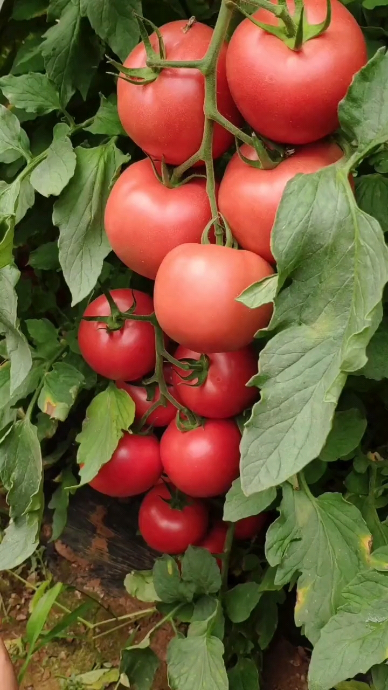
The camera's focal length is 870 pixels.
1. What is the distance between the camera and the green leaf near (86, 217), in centimetres? A rough figure will do. Leave out the unit.
54
2. Judging from the image, how far is the red tomato near (175, 98) from the green leaf near (86, 217), in centimetres? A rough figure will do. Leave out the unit.
11
3. From where the camera stands, is pixel (295, 46) or pixel (51, 88) closer?
pixel (295, 46)
4. Where along the depth axis is the red tomato near (175, 98), counting from the camera, in centimetres? A rough figure will do. Leave out the unit.
47
5. Work out how far pixel (336, 52) is from the camera's viewpoint. I need it in centimetres. A rough figure will do. Leave out the unit.
44
6. Less than 79 centimetres between the lens and pixel (300, 211)? (yes/no)
Yes
7. how far between pixel (51, 88) and pixel (336, 52)
I need it in centimetres. A rough figure will do. Leave out the unit.
21
